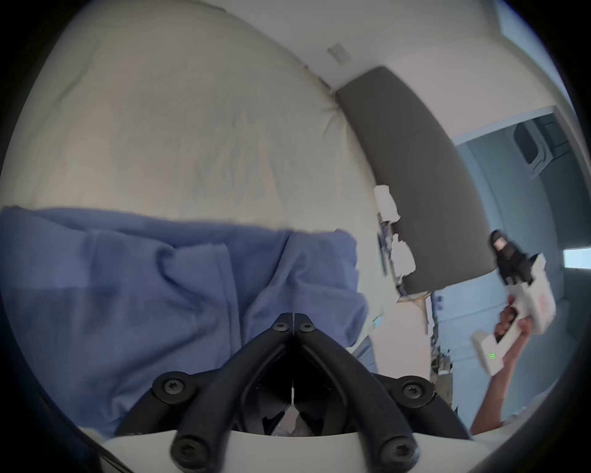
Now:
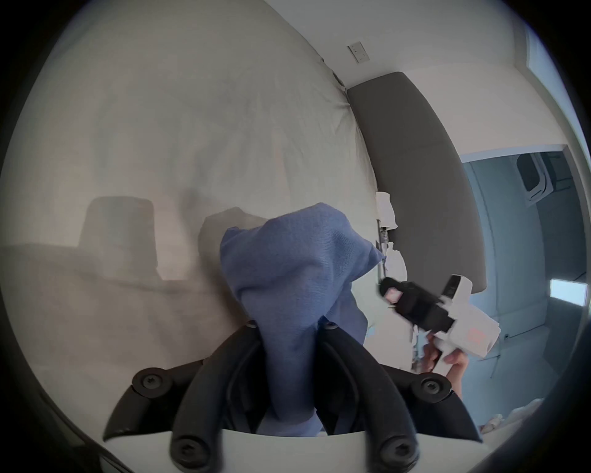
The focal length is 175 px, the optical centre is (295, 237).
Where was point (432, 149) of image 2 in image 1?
[423, 137]
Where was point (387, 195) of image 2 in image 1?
[386, 187]
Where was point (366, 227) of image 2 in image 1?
[366, 223]
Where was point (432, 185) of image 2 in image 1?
[429, 172]
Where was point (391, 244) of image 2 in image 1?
[396, 236]
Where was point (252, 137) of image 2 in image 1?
[241, 147]
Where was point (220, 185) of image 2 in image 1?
[217, 187]
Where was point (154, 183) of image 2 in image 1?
[164, 188]
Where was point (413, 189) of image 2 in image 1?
[410, 179]
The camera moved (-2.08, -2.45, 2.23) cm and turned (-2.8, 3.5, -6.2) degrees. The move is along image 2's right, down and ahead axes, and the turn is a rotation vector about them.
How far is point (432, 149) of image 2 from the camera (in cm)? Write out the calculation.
Same point in image 1: (423, 137)
Lens distortion: too large to triangulate
Depth ≈ 64.3 cm
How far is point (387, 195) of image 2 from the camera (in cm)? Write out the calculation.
Same point in image 1: (386, 187)
Lens distortion: too large to triangulate
Depth ≈ 76.4 cm
